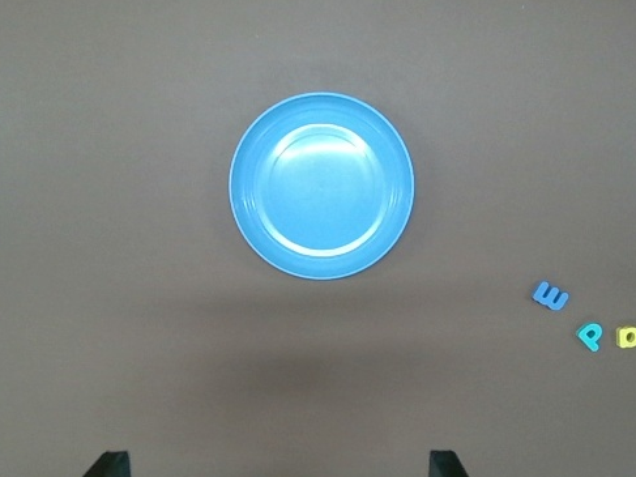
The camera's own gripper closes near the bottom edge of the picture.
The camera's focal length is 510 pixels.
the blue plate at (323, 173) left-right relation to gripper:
right
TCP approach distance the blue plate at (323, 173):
40.0 centimeters
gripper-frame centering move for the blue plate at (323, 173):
2.0 centimeters right and 13.4 centimeters up
